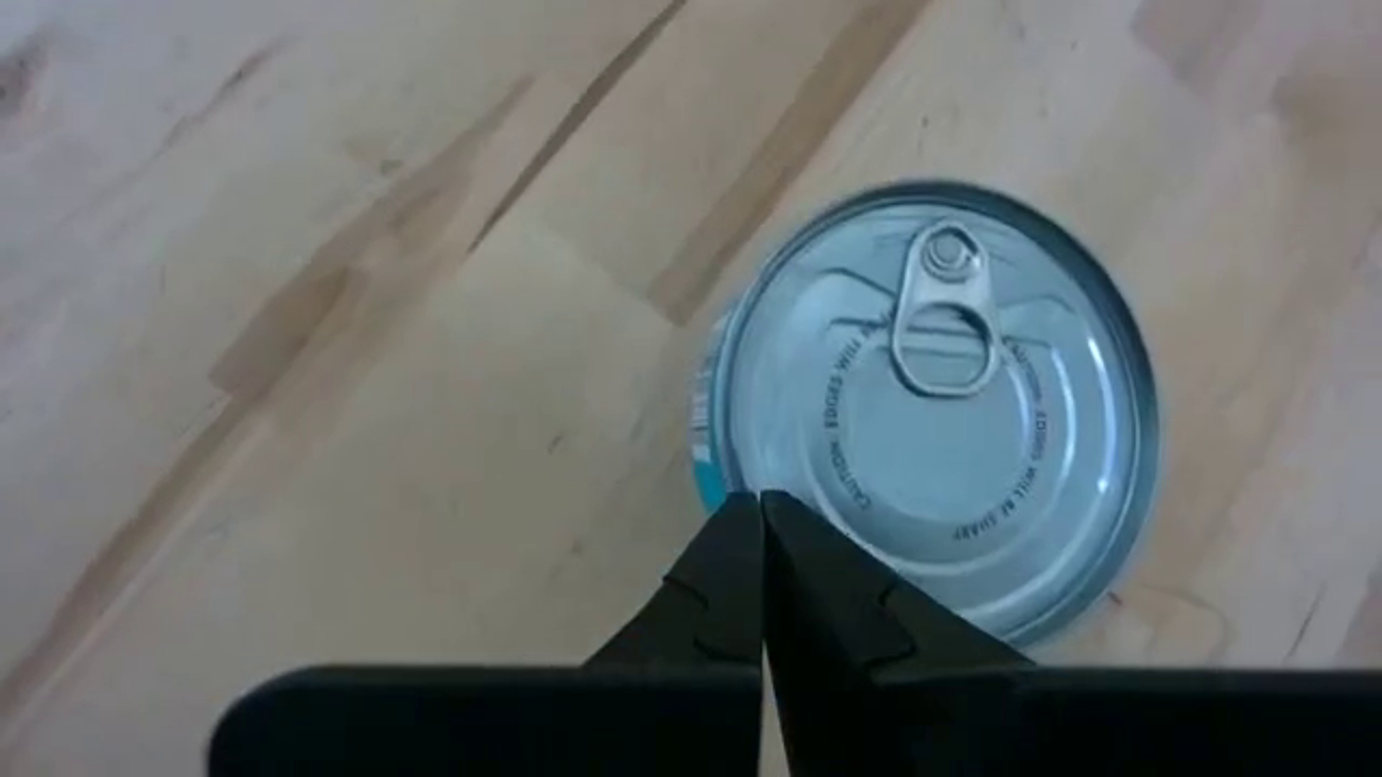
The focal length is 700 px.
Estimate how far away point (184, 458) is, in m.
0.128
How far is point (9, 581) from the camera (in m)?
0.121
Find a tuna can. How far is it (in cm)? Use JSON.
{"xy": [929, 389], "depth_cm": 13.2}
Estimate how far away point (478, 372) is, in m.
0.140
